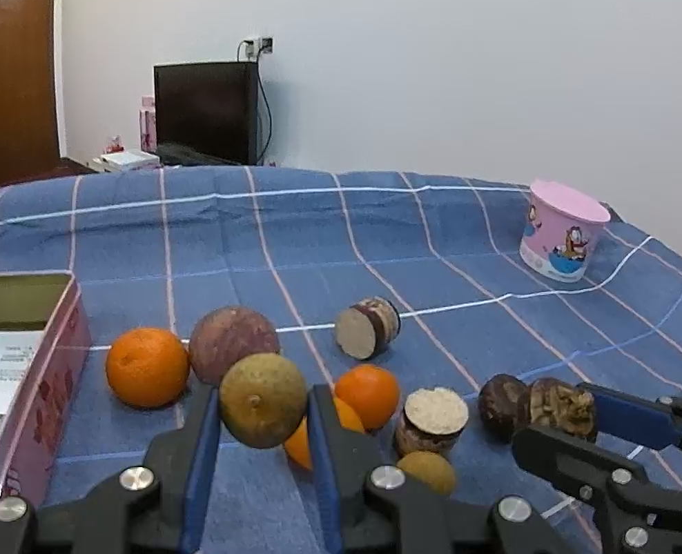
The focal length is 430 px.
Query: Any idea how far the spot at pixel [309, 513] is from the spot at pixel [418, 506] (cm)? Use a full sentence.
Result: The Euclidean distance from the spot at pixel [309, 513] to the spot at pixel [418, 506] measures 10.9 cm.
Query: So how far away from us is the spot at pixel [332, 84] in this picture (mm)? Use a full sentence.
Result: Along the camera's viewing axis, the spot at pixel [332, 84] is 1404 mm out.
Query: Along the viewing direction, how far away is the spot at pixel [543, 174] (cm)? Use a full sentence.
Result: The distance between the lens and the spot at pixel [543, 174] is 104.0 cm.
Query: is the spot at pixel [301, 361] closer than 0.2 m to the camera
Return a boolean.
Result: false
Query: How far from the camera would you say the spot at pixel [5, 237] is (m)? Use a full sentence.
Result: The estimated depth of the spot at pixel [5, 237] from the camera is 0.305 m.
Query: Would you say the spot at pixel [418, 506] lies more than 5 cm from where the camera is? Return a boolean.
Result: true
